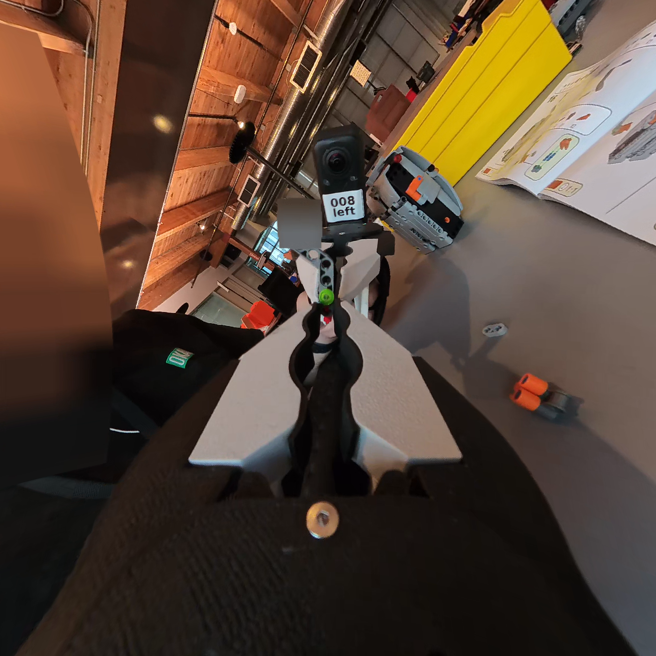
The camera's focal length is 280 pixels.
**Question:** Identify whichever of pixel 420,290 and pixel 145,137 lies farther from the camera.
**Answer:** pixel 145,137

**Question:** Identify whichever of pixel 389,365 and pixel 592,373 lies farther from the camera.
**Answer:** pixel 592,373

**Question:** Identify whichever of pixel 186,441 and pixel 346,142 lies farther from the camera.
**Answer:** pixel 346,142

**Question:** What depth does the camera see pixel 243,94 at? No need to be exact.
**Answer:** 4.58 m

